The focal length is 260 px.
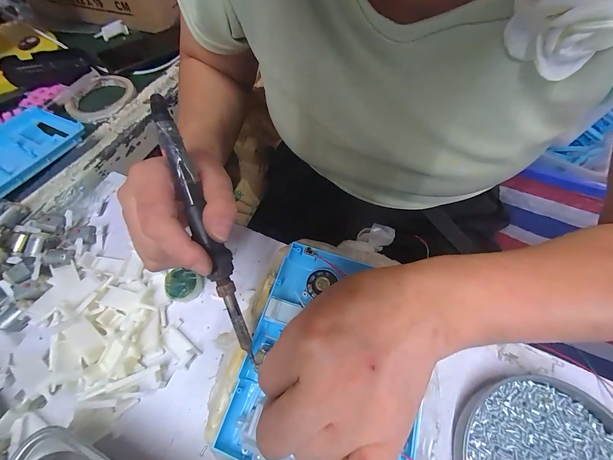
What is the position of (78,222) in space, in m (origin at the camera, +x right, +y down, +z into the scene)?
(-0.264, -0.008, 0.307)

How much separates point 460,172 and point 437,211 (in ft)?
0.465

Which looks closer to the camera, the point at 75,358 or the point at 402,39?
the point at 402,39

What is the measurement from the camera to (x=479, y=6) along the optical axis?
5.74 inches

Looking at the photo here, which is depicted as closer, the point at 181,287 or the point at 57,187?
the point at 181,287

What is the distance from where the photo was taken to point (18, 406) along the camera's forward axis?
0.211m

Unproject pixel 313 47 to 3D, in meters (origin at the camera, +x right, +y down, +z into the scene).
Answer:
(0.005, -0.131, 0.191)

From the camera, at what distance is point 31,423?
0.714 feet

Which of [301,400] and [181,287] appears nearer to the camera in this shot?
[301,400]

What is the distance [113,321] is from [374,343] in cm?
24.9

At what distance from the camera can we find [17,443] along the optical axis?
0.670ft

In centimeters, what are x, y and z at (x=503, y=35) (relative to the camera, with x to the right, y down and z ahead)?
(11.3, -11.1, 15.2)

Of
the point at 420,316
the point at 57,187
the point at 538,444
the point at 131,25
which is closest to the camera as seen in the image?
the point at 420,316

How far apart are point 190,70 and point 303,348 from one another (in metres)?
0.351

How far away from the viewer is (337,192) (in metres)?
0.393

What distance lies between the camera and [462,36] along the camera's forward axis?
15.9 centimetres

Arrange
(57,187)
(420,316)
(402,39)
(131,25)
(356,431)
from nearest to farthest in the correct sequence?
(356,431)
(420,316)
(402,39)
(57,187)
(131,25)

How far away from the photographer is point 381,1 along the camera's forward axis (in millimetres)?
161

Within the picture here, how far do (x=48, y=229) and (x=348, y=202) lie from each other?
0.362 m

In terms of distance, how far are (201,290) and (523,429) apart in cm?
30.3

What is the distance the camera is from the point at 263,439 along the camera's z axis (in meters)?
0.131

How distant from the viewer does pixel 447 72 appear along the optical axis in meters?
0.173

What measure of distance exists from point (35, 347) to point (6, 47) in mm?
549
